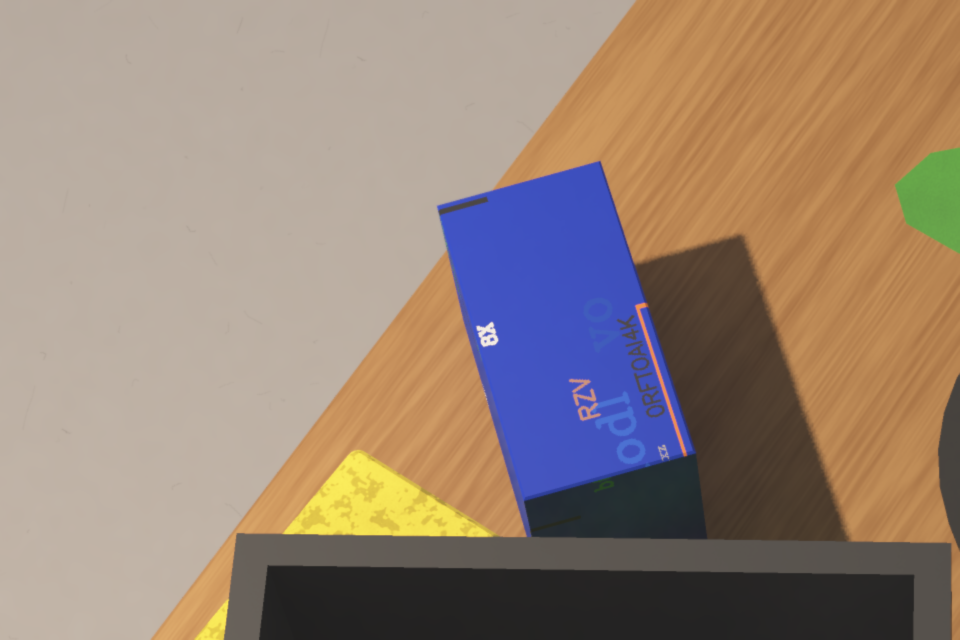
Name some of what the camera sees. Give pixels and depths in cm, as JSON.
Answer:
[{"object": "box", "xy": [572, 361], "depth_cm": 120.8}]

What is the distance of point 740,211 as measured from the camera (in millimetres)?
1323

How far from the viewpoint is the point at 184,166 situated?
2.436m

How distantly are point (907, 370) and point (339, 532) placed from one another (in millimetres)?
209

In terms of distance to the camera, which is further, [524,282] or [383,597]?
[524,282]

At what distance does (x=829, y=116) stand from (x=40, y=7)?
126.3 cm

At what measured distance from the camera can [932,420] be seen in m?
1.270

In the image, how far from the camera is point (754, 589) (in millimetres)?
1011

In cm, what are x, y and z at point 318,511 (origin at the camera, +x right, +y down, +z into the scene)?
(-5.5, 6.6, 124.7)

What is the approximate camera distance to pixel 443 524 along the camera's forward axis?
1.239 m

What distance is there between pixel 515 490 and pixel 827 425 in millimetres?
115

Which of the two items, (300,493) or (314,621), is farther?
(300,493)

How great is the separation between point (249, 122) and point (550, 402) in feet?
4.168

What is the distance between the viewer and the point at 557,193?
1242 millimetres

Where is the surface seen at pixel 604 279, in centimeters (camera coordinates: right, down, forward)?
(4.2, -1.4, 122.2)

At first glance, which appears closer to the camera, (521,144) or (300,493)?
(300,493)

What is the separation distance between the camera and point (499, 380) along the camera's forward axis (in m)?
1.207

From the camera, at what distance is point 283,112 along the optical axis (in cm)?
244.9
